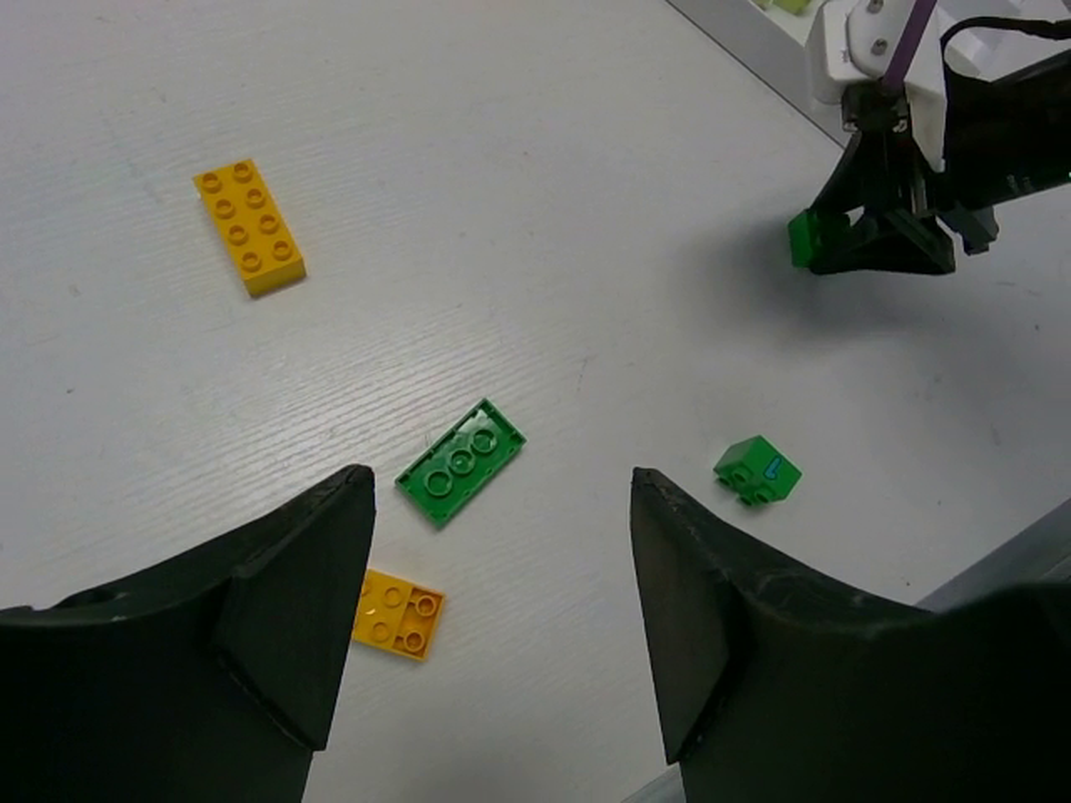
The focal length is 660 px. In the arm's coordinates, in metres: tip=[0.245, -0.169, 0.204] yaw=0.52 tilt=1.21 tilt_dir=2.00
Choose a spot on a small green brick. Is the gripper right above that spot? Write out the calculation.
Small green brick: pixel (757, 469)
Going straight down, the gripper lands at: (423, 555)
Error right in the image ≈ 0.169 m
Error up in the image ≈ 0.045 m
Image right, in the arm's axes = (cos(yaw), sin(yaw)) = (cos(0.52), sin(0.52)) = (0.868, 0.497)
Image up, in the arm's axes = (-sin(yaw), cos(yaw)) = (-0.497, 0.868)
Move = error right * image right + error up * image up = 0.169 * (0.868, 0.497) + 0.045 * (-0.497, 0.868) = (0.124, 0.123) m
Goal = tip + move = (0.245, -0.169) + (0.124, 0.123) = (0.369, -0.046) m
Distance to move = sqrt(0.124^2 + 0.123^2) = 0.175 m
Lined up (within 0.02 m)? 0.175 >= 0.02, so no
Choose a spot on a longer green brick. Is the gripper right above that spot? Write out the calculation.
Longer green brick: pixel (461, 464)
Going straight down, the gripper lands at: (423, 555)
Error right in the image ≈ 0.016 m
Error up in the image ≈ 0.045 m
Image right, in the arm's axes = (cos(yaw), sin(yaw)) = (cos(0.52), sin(0.52)) = (0.868, 0.497)
Image up, in the arm's axes = (-sin(yaw), cos(yaw)) = (-0.497, 0.868)
Move = error right * image right + error up * image up = 0.016 * (0.868, 0.497) + 0.045 * (-0.497, 0.868) = (-0.008, 0.047) m
Goal = tip + move = (0.245, -0.169) + (-0.008, 0.047) = (0.237, -0.122) m
Distance to move = sqrt((-0.008)^2 + 0.047^2) = 0.048 m
Lined up (within 0.02 m)? 0.048 >= 0.02, so no
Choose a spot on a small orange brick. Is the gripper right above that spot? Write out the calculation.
Small orange brick: pixel (399, 611)
Going straight down, the gripper lands at: (423, 555)
Error right in the image ≈ -0.011 m
Error up in the image ≈ -0.027 m
Image right, in the arm's axes = (cos(yaw), sin(yaw)) = (cos(0.52), sin(0.52)) = (0.868, 0.497)
Image up, in the arm's axes = (-sin(yaw), cos(yaw)) = (-0.497, 0.868)
Move = error right * image right + error up * image up = -0.011 * (0.868, 0.497) + (-0.027) * (-0.497, 0.868) = (0.004, -0.029) m
Goal = tip + move = (0.245, -0.169) + (0.004, -0.029) = (0.249, -0.198) m
Distance to move = sqrt(0.004^2 + (-0.029)^2) = 0.029 m
Lined up (within 0.02 m)? 0.029 >= 0.02, so no
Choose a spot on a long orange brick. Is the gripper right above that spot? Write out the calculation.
Long orange brick: pixel (248, 225)
Going straight down, the gripper lands at: (423, 555)
Error right in the image ≈ -0.099 m
Error up in the image ≈ 0.159 m
Image right, in the arm's axes = (cos(yaw), sin(yaw)) = (cos(0.52), sin(0.52)) = (0.868, 0.497)
Image up, in the arm's axes = (-sin(yaw), cos(yaw)) = (-0.497, 0.868)
Move = error right * image right + error up * image up = -0.099 * (0.868, 0.497) + 0.159 * (-0.497, 0.868) = (-0.165, 0.089) m
Goal = tip + move = (0.245, -0.169) + (-0.165, 0.089) = (0.080, -0.080) m
Distance to move = sqrt((-0.165)^2 + 0.089^2) = 0.187 m
Lined up (within 0.02 m)? 0.187 >= 0.02, so no
